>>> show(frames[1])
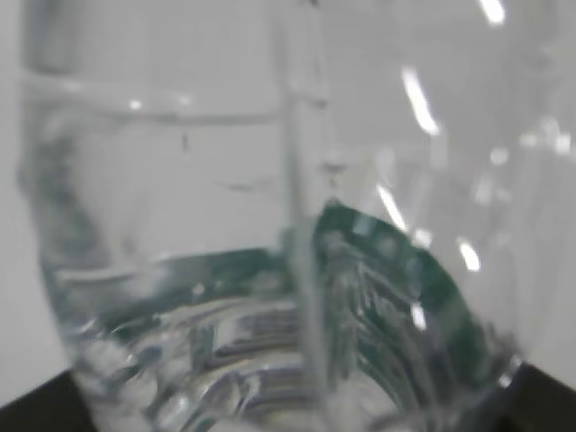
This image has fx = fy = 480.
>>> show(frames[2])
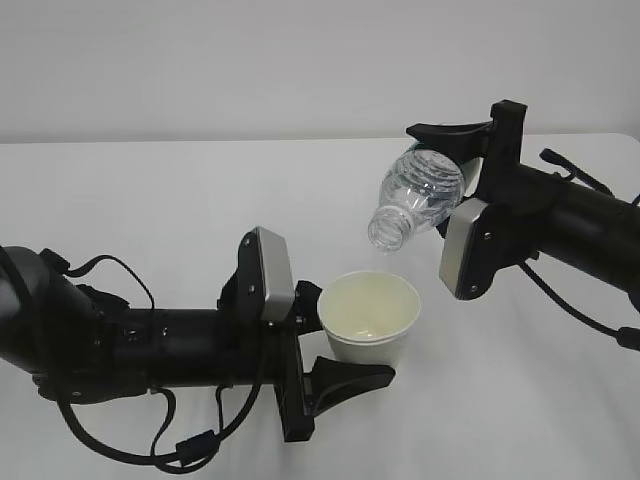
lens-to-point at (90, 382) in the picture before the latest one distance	3 inches.
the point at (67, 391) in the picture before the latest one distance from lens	3 inches.
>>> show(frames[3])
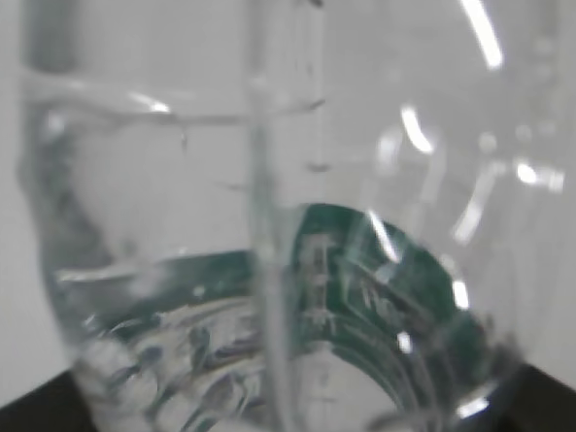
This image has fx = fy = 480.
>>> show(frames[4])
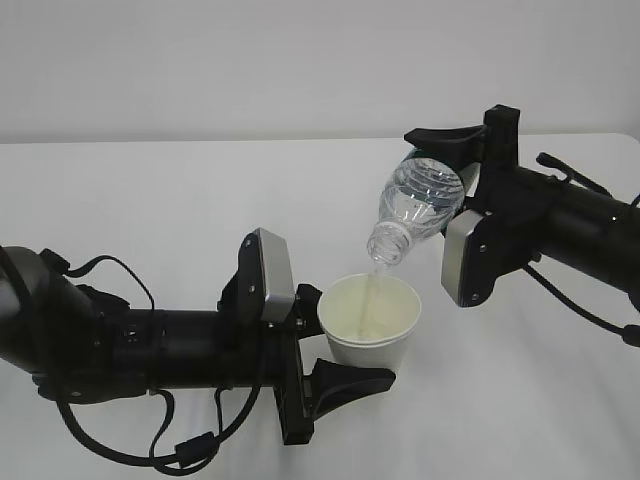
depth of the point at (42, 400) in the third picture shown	3 inches.
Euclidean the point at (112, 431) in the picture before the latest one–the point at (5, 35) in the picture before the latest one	12 inches.
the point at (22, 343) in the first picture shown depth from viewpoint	12 inches.
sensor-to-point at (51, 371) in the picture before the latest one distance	13 inches.
